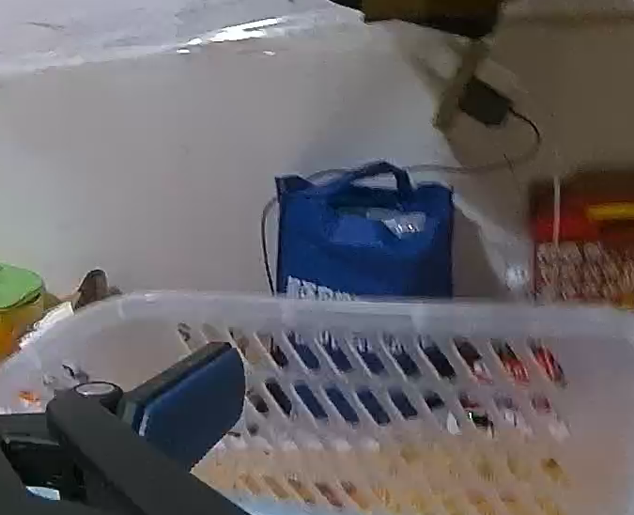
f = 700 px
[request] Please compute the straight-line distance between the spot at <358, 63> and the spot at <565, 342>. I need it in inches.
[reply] 30.9 inches.
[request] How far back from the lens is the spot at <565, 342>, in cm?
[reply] 27.3 centimetres.
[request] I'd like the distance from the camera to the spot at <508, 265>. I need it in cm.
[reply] 105.3 centimetres.
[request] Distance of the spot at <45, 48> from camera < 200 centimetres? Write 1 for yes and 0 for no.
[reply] 1
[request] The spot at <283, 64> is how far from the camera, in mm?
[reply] 1011 millimetres.
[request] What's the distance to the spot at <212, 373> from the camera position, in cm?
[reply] 12.7 centimetres.
